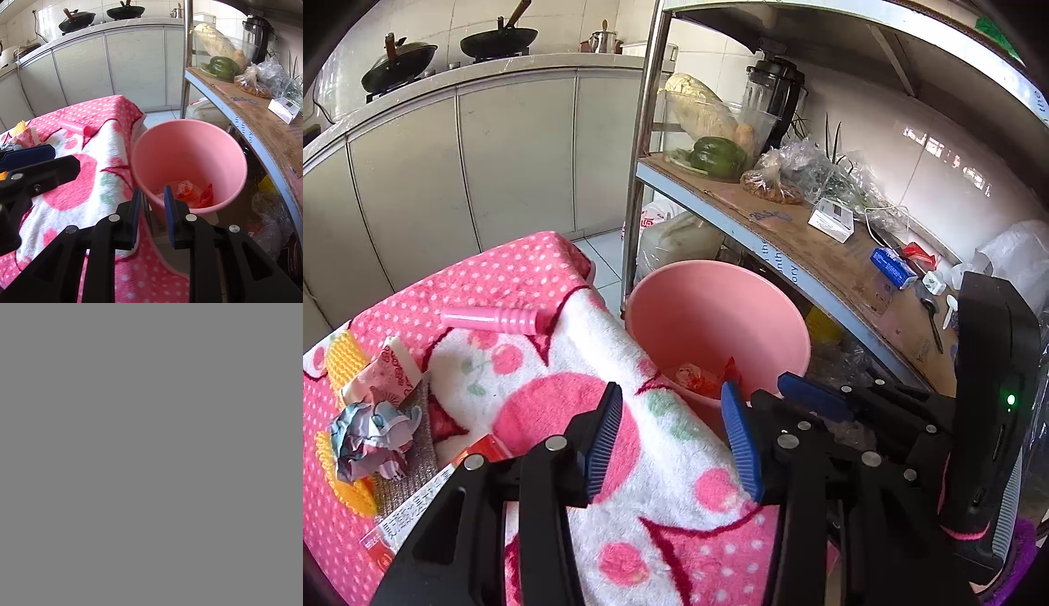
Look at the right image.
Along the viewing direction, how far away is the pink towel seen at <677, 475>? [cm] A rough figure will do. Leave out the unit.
17

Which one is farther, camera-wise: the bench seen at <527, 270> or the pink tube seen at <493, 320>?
bench

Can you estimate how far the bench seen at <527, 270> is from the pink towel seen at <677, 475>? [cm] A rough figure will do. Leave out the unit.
25

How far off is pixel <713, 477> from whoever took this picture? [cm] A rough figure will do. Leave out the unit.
17

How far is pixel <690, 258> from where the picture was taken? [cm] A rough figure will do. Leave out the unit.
63

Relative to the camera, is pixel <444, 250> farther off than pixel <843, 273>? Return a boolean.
True

